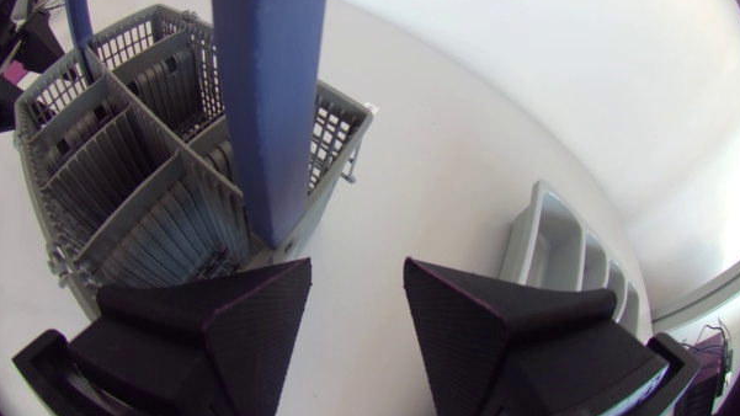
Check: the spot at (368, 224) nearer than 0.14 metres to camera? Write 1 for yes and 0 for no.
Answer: 0
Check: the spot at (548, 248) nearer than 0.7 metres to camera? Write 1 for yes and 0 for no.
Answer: 1
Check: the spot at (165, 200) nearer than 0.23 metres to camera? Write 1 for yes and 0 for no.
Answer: 1
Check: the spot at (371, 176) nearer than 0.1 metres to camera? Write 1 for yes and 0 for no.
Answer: 0
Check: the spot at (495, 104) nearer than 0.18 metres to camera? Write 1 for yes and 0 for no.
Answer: 0
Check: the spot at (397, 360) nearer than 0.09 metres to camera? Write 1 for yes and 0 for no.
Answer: 0
